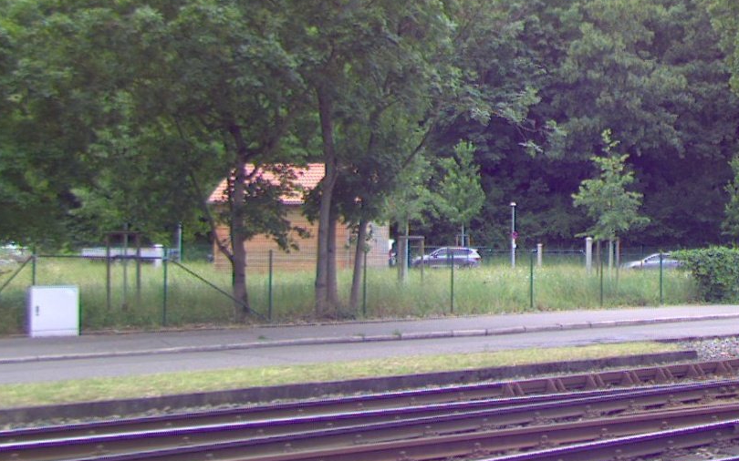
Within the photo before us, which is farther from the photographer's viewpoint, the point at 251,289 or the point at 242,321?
the point at 251,289

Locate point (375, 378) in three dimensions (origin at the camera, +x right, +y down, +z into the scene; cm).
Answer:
(10, 161, 1041)

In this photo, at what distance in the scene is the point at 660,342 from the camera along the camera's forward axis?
503 inches

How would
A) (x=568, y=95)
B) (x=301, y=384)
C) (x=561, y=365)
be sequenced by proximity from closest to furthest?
(x=301, y=384)
(x=561, y=365)
(x=568, y=95)

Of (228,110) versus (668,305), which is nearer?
(228,110)

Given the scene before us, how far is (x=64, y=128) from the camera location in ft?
70.0

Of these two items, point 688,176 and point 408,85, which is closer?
point 408,85

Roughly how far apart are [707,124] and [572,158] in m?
9.33

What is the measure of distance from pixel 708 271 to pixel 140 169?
16.9 m

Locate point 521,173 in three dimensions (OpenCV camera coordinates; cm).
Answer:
(1031, -373, 6049)

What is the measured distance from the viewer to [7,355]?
53.4 ft

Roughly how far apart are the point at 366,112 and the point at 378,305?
4.66 meters

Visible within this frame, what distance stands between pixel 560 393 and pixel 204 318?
1288cm

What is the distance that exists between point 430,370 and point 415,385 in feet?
3.68

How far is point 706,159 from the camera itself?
59.8m

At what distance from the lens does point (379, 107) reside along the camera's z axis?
2386cm

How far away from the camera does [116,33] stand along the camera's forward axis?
1781 cm

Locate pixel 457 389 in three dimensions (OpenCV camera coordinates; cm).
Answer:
(97, 167, 985)

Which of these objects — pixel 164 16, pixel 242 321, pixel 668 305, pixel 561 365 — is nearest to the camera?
pixel 561 365

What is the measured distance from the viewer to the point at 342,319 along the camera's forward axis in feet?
69.2

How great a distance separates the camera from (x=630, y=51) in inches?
2181

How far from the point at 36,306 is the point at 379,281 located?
7.65m

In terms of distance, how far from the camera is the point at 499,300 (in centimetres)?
2435
